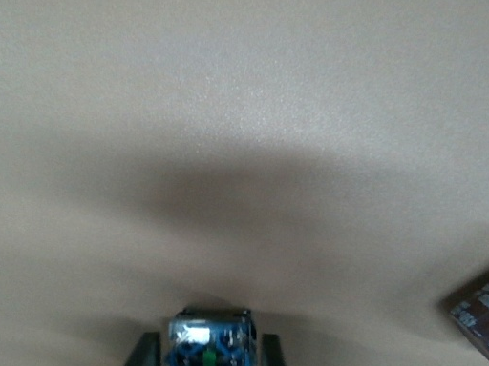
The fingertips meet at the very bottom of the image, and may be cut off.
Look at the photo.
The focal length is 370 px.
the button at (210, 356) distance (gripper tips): 1.9 cm.
